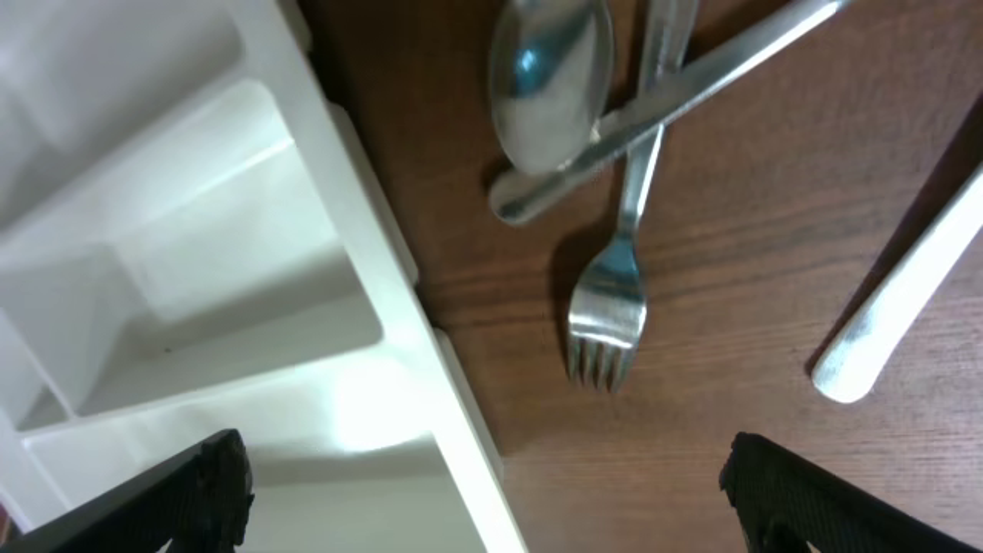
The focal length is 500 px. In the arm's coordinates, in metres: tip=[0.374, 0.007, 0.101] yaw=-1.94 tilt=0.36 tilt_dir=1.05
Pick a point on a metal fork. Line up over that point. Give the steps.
Metal fork: pixel (605, 317)
Where the gripper would land: (585, 273)
Offset right in the image ≈ 0.009 m
Offset up in the image ≈ -0.016 m
Image right, in the arm's axes = (cos(yaw), sin(yaw)) = (cos(-1.94), sin(-1.94)) = (-0.361, -0.933)
Image up, in the arm's axes = (-sin(yaw), cos(yaw)) = (0.933, -0.361)
Move = offset right × image right + offset up × image up = 0.009 × (-0.361, -0.933) + (-0.016) × (0.933, -0.361) = (-0.018, -0.003) m
Target = tip + move = (0.374, 0.007) + (-0.018, -0.003) = (0.356, 0.004) m
Distance to move = √((-0.018)² + (-0.003)²) = 0.018 m
Lined up before the move (within 0.02 m)? 0.018 < 0.02, so yes
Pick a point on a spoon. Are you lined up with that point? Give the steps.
Spoon: pixel (550, 63)
Where the gripper would land: (585, 273)
Offset right in the image ≈ -0.013 m
Offset up in the image ≈ 0.071 m
Image right, in the arm's axes = (cos(yaw), sin(yaw)) = (cos(-1.94), sin(-1.94)) = (-0.361, -0.933)
Image up, in the arm's axes = (-sin(yaw), cos(yaw)) = (0.933, -0.361)
Move = offset right × image right + offset up × image up = -0.013 × (-0.361, -0.933) + 0.071 × (0.933, -0.361) = (0.071, -0.014) m
Target = tip + move = (0.374, 0.007) + (0.071, -0.014) = (0.445, -0.007) m
Distance to move = √(0.071² + (-0.014)²) = 0.072 m
Lined up (within 0.02 m)? 0.072 ≥ 0.02, so no
